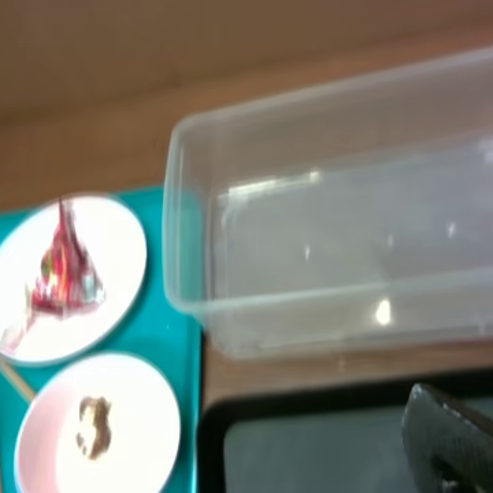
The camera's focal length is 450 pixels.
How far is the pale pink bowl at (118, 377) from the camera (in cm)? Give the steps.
True size ≈ 12.0 cm
Edges: (23, 423), (180, 423)
Apparent size = 180 − 23 = 157 px
Depth = focal length × true size ÷ apparent size = 450 × 12.0 ÷ 157 = 34.4 cm
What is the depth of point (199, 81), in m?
0.603
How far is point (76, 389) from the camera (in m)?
0.355
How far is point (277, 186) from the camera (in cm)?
45.1
